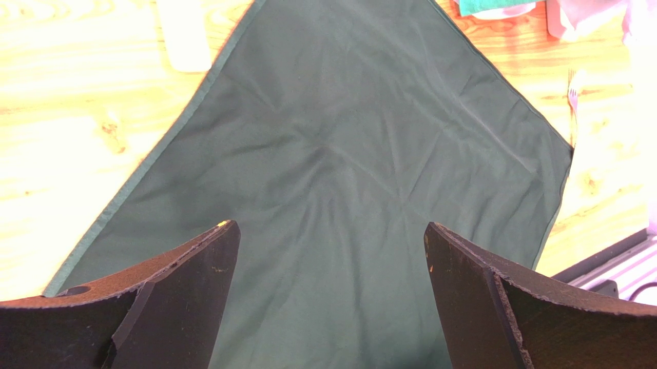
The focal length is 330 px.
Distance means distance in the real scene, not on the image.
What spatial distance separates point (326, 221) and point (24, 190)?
237mm

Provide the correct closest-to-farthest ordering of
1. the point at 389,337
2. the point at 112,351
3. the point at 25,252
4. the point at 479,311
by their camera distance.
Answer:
the point at 112,351
the point at 479,311
the point at 25,252
the point at 389,337

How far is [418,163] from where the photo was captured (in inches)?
14.96

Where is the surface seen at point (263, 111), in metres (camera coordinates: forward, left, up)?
(0.306, 0.064, 0.070)

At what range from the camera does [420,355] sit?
388 mm

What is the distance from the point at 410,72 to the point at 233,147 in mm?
213

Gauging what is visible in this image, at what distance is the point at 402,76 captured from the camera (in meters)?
0.370

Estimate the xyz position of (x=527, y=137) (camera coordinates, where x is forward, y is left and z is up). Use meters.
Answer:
(0.459, -0.270, 0.070)

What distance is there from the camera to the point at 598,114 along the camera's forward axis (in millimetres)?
531

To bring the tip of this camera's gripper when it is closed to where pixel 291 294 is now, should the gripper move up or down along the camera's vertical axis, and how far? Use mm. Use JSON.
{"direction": "down", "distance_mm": 84}

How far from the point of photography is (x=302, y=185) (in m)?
0.323

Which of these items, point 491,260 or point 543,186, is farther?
point 543,186

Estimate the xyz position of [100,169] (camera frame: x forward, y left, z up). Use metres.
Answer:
(0.255, 0.179, 0.014)

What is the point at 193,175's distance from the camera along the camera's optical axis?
0.926 feet

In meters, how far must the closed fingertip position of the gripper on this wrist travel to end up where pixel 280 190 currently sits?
0.173

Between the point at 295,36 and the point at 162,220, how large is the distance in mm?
206

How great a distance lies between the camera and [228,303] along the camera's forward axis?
295 millimetres

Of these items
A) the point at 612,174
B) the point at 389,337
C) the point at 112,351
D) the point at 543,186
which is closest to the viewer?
the point at 112,351

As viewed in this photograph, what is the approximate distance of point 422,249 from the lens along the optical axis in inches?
15.16

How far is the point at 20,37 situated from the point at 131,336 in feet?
0.919

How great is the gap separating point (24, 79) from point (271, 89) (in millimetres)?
179

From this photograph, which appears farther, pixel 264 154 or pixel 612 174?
pixel 612 174

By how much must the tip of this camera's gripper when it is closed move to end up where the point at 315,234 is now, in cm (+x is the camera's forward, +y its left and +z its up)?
(17.9, 1.7, -2.8)

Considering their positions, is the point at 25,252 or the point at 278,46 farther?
the point at 278,46

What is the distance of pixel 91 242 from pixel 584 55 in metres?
0.680

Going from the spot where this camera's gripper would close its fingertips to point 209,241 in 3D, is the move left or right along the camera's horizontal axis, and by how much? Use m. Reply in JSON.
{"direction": "left", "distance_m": 0.042}

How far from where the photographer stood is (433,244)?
0.135 meters
